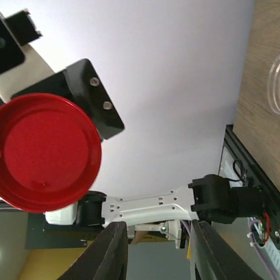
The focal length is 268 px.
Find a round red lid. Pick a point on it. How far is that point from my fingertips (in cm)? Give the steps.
Where the fingertips would meet: at (158, 235), depth ≈ 9.5 cm
Round red lid: at (40, 152), depth ≈ 15.6 cm
Forward = object depth − fingertip depth = 15.6 − 9.5 = 6.1 cm
Right of the fingertips ≈ -6.9 cm
Down from the fingertips ≈ -2.7 cm
Straight-line distance = √(forward² + right² + down²) = √(6.1² + (-6.9)² + (-2.7)²) = 9.6 cm
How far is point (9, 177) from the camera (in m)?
0.15
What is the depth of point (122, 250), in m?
0.09
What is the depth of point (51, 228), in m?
0.52
